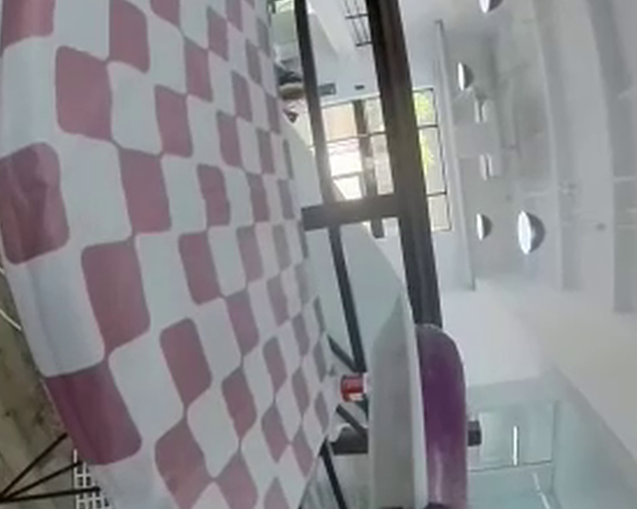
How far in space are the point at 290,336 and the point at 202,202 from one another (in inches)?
12.37

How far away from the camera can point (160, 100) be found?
1.382 ft

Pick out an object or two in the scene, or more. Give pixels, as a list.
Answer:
- eggplant [443, 415]
- plate [397, 429]

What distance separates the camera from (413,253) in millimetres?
879

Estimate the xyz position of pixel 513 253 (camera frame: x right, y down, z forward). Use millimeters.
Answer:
(3542, -150, 5864)

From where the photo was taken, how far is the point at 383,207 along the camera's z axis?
2.917 feet

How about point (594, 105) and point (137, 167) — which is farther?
point (594, 105)

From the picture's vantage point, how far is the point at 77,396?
262 millimetres

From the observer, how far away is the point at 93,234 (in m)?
0.301

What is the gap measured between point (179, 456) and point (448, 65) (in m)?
6.914

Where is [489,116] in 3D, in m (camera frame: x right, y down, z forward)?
(2.874, -2.571, 5.724)

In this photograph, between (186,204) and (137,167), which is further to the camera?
(186,204)

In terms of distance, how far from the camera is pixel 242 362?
0.485 meters

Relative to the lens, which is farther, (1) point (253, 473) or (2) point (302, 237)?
(2) point (302, 237)

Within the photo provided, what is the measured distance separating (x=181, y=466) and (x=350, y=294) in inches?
27.62

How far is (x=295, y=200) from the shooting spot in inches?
33.03

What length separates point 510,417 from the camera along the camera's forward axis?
3556mm

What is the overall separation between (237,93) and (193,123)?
17.9 centimetres
